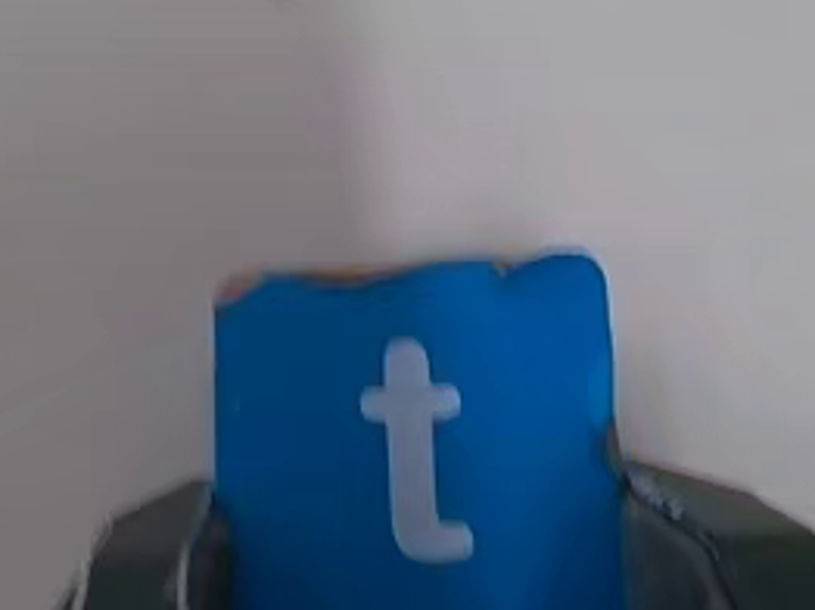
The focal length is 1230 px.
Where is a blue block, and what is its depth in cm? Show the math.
Position in the image: (418, 483)
Edges: (215, 470), (606, 450)
Size in pixels = sqrt((606 - 215)^2 + (470 - 450)^2) = 392 px
Real size ≈ 3.1 cm
Distance from the camera = focal length * real size / size in pixels = 1230 * 3.1 / 392 = 9.7 cm
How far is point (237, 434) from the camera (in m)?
0.102
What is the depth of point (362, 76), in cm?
12.4
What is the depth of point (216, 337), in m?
0.105
